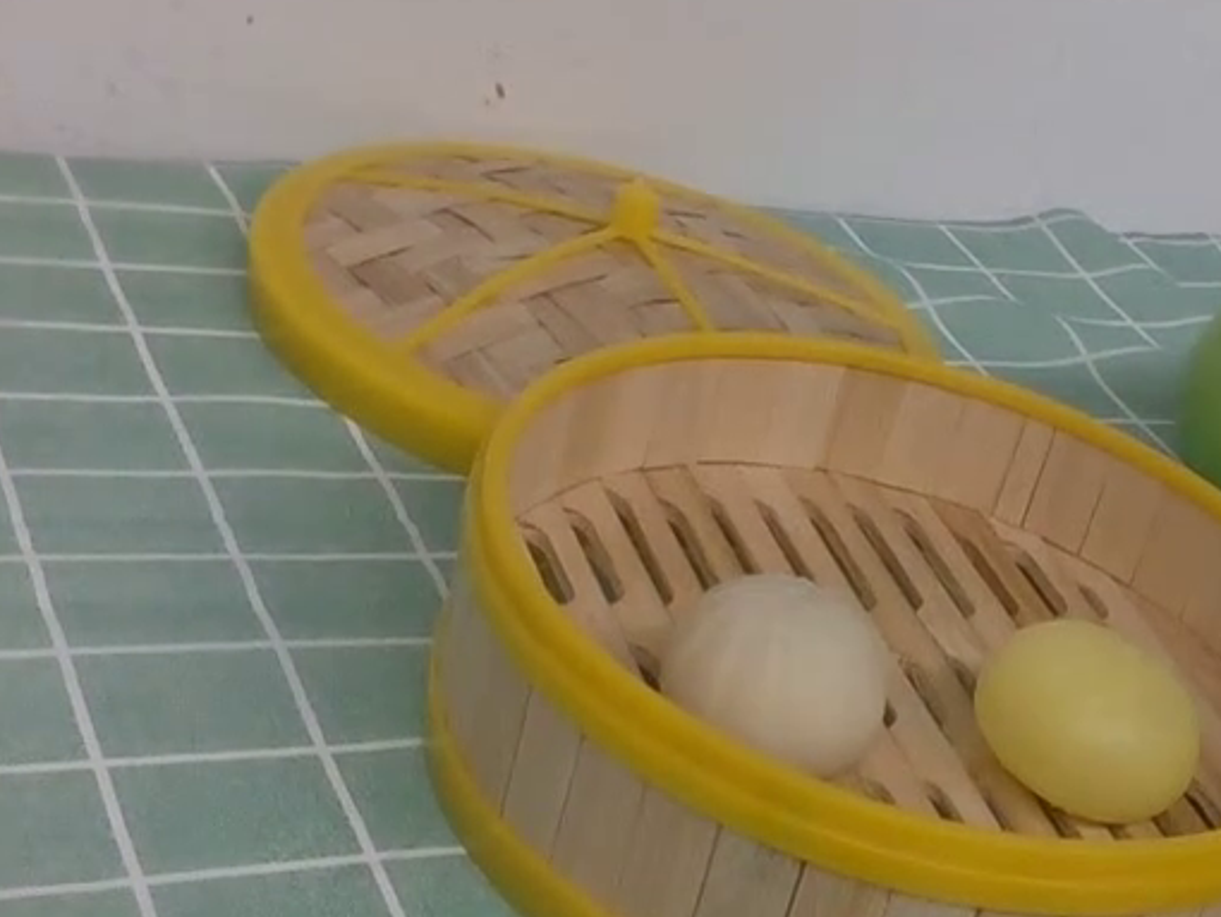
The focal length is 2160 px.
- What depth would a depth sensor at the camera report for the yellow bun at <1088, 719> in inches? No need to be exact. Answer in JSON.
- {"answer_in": 19}
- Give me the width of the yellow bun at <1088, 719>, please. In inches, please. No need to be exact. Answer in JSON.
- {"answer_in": 2}
